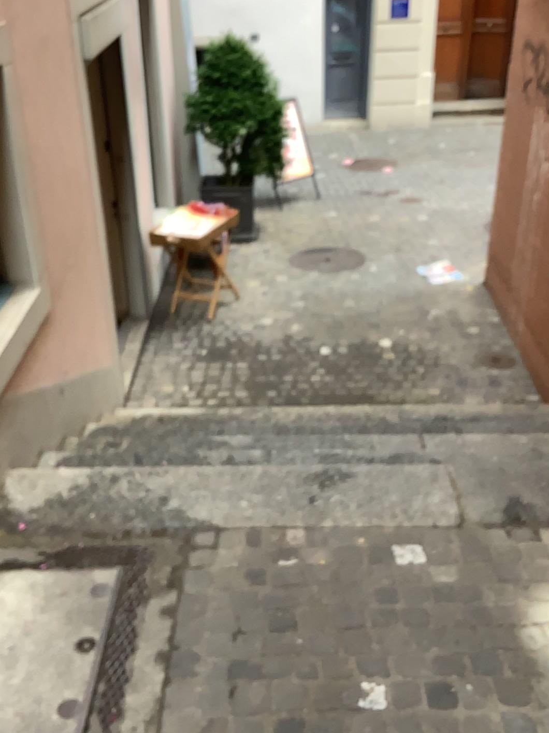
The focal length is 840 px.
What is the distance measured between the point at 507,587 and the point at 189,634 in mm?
1027

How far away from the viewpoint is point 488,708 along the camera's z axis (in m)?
2.31

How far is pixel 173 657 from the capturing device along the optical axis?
8.21 feet

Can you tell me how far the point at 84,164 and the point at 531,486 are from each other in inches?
109

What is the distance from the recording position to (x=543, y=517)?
305cm

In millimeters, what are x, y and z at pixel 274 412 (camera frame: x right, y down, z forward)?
(2, 261, 4776)

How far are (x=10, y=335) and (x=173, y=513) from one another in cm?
100

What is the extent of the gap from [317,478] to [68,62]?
2.52 metres

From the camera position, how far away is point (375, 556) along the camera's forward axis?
2.88m

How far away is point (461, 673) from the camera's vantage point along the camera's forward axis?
2.42 metres

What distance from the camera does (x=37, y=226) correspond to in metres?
4.09

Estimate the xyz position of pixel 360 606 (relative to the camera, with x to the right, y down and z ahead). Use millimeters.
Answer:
(270, 756, 2662)

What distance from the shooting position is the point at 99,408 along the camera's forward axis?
15.4 feet

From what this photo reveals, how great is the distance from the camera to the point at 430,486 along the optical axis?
3.24 m

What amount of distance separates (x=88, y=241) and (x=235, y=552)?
87.1 inches

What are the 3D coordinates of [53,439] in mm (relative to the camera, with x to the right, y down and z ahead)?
(-1047, 346, 4003)

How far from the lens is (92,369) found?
4607mm
